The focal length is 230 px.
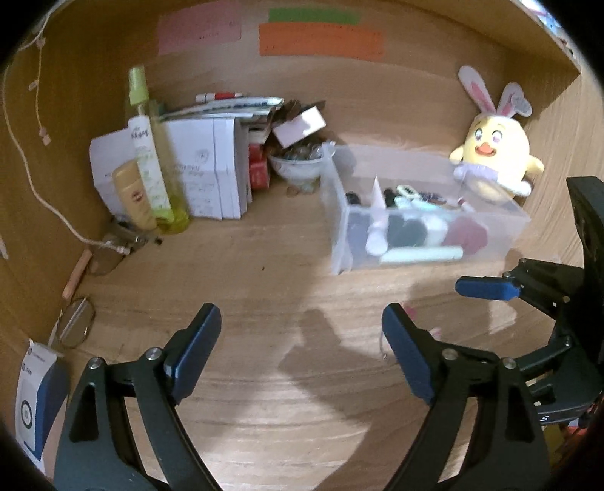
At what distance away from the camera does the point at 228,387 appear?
14.3 centimetres

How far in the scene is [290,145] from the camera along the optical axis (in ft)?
1.055

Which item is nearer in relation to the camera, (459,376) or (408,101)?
(459,376)

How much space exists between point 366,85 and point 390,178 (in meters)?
0.179

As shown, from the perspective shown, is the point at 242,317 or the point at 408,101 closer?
the point at 242,317

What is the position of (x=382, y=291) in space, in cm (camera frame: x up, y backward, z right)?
(-4.5, -21.1, 7.7)

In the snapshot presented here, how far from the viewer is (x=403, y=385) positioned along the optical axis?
0.141m

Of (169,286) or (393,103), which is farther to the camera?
(393,103)

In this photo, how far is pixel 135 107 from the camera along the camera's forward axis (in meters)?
0.168

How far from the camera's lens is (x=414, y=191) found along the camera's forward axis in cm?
31.7

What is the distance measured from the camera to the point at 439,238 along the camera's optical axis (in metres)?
0.206

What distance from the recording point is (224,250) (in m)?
0.254

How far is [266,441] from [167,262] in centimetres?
21.4

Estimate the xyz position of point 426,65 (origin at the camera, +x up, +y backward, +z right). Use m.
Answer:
(0.332, -0.288, 0.230)

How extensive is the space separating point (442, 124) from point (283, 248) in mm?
415

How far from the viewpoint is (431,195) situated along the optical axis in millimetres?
327

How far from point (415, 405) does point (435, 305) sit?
0.333 ft

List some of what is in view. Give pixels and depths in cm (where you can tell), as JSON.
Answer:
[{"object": "yellow plush chick", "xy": [495, 159]}, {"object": "blue-white box", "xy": [34, 404]}, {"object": "bowl", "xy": [298, 166], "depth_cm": 31.5}, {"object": "spray bottle", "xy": [151, 151], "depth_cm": 20.2}, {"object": "clear plastic bin", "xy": [336, 212]}]
